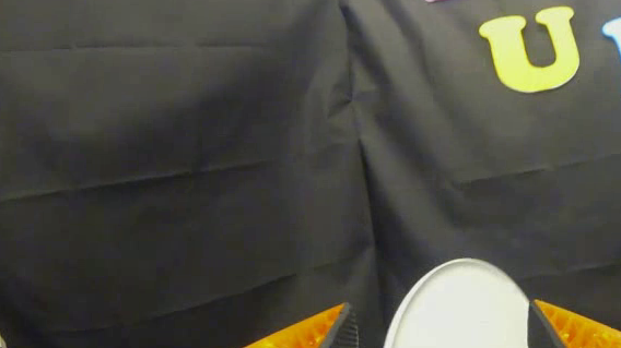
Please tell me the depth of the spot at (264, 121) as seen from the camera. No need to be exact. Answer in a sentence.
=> Its depth is about 103 cm.
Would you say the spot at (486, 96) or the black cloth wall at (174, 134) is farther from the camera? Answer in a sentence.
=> The farther one is the spot at (486, 96).
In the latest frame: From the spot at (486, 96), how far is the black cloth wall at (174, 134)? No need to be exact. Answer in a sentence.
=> My estimate is 93 cm.
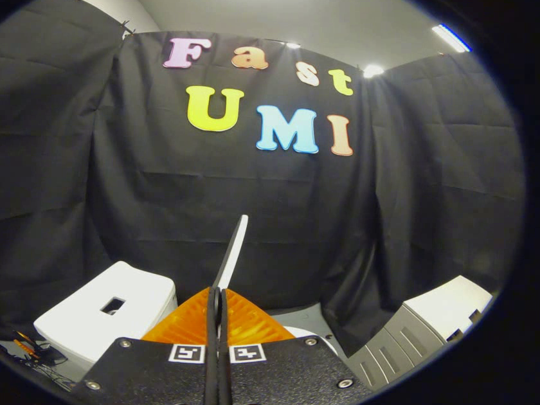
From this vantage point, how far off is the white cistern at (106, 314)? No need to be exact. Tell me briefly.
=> Looks like 25 cm.
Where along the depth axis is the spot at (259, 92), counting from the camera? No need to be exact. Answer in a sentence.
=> It's about 113 cm away.
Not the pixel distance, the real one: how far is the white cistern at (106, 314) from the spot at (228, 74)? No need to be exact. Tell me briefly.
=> Best guess: 142 cm.
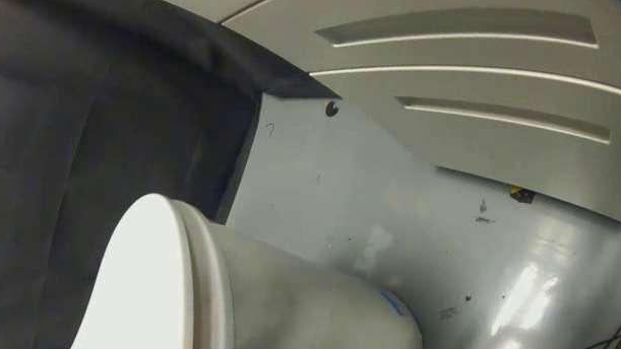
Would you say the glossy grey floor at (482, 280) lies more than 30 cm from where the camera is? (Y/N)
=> Y
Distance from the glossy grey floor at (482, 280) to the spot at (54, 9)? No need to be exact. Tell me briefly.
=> 139 cm or so.
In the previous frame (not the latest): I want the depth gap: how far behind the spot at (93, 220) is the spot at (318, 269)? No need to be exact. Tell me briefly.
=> Close to 51 cm.
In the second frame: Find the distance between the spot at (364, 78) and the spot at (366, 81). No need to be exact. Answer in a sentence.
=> That's roughly 5 cm.
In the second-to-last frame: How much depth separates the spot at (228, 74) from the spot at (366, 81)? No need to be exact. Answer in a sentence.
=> The spot at (366, 81) sits 28 cm further back.
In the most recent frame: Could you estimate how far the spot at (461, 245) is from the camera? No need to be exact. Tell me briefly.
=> Depth: 50 cm.
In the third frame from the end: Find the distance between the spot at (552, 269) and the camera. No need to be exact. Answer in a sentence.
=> The camera is 88 cm from the spot at (552, 269).
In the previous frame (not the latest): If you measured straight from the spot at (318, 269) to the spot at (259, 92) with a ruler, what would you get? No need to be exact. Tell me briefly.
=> Around 132 cm.
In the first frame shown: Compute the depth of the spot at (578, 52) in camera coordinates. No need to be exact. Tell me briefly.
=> Somewhere near 84 cm.
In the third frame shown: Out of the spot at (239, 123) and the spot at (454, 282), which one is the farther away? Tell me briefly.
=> The spot at (239, 123).
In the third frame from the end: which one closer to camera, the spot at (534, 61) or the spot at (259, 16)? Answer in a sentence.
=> The spot at (534, 61) is closer to the camera.
